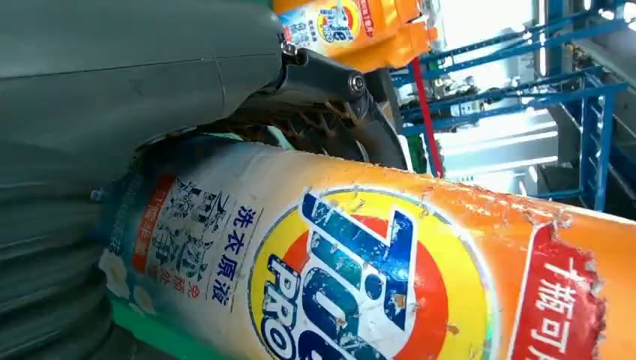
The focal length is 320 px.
Seen from the camera, the surface at column 361, row 44 lies at a depth of 0.414 metres.
The z-distance from the camera to the surface at column 390, row 61 is 0.458 metres.
Going straight from the surface at column 412, row 48 to the surface at column 390, row 61 covers 0.034 metres.
Seen from the camera, the surface at column 412, row 48 lies at a depth of 0.448 metres.
